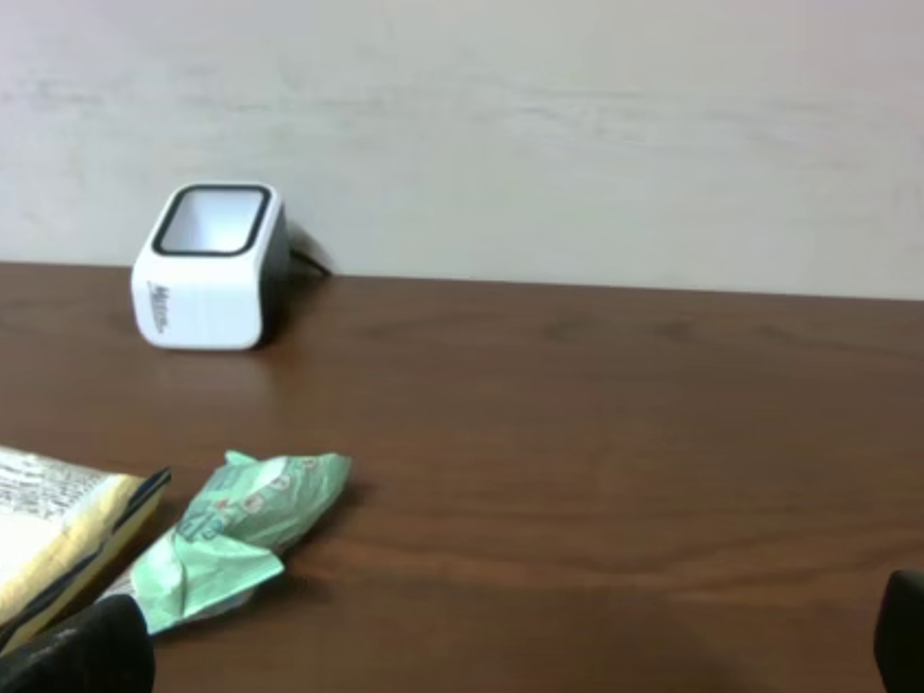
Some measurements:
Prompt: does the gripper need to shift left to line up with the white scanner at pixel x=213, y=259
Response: yes

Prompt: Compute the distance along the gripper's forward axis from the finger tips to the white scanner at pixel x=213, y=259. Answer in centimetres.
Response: ~39.1 cm

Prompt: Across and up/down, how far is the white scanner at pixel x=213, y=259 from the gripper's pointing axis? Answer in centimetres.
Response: 19.1 cm left, 4.5 cm down

